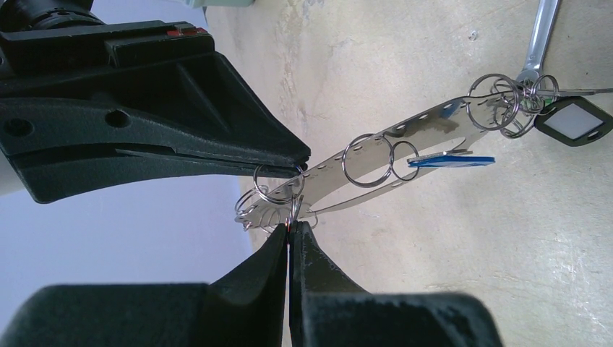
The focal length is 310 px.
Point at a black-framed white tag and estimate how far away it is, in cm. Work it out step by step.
Position in the image: (573, 121)
Opposite edges: (562, 141), (588, 101)
Apparent size = sqrt((588 - 562)^2 + (141 - 101)^2) = 48 px
True size: about 2.6 cm
Distance from the camera = focal length * true size / apparent size = 310 * 2.6 / 48 = 16.8 cm
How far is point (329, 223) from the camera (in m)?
0.432
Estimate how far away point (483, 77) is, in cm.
22.4
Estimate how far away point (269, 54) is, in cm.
53.2
